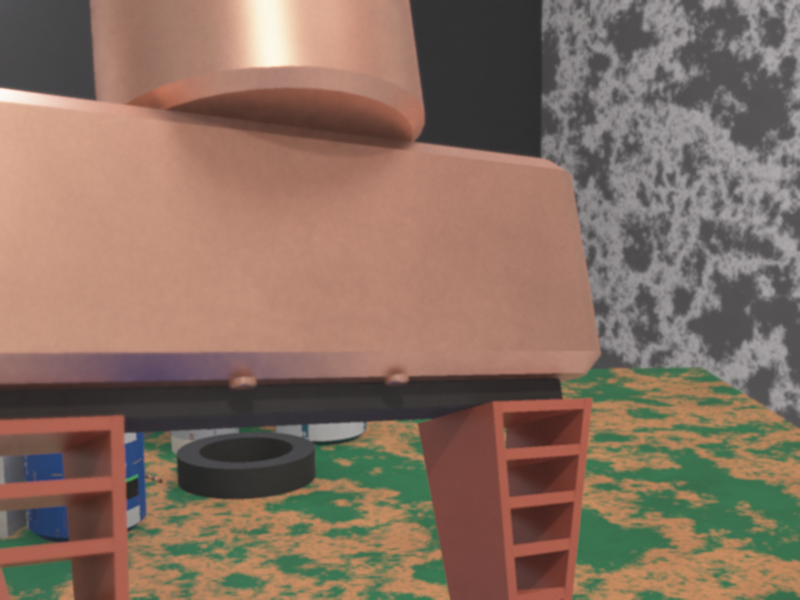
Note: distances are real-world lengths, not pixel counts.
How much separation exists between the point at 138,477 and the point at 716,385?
704 millimetres

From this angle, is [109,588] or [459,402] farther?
[459,402]

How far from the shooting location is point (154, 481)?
2.835ft

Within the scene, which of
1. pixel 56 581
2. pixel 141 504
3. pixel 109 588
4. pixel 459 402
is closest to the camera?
pixel 109 588

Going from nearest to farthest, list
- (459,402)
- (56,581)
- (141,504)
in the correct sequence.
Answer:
1. (459,402)
2. (56,581)
3. (141,504)

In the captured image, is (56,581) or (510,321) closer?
(510,321)

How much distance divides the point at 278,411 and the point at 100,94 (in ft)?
0.241

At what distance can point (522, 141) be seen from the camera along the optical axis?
457.4 centimetres

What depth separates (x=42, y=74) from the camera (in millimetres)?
3539

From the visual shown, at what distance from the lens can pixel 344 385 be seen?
214 mm

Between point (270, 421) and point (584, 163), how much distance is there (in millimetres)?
4296

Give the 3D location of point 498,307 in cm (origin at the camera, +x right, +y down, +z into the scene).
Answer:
(2.1, 0.2, 22.9)

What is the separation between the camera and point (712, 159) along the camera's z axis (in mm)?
3804

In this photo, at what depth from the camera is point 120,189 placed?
18.8 centimetres

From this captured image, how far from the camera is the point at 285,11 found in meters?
0.199

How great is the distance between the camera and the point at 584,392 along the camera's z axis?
117.2cm

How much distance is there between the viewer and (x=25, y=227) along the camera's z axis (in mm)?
177

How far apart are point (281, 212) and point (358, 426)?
0.784m

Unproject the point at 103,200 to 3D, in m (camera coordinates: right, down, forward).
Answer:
(-0.052, -0.017, 0.186)

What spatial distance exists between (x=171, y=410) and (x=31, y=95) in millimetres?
61

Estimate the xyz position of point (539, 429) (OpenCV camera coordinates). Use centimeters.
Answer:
(3.3, 3.1, 25.2)

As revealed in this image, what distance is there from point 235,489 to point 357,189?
63.2 centimetres
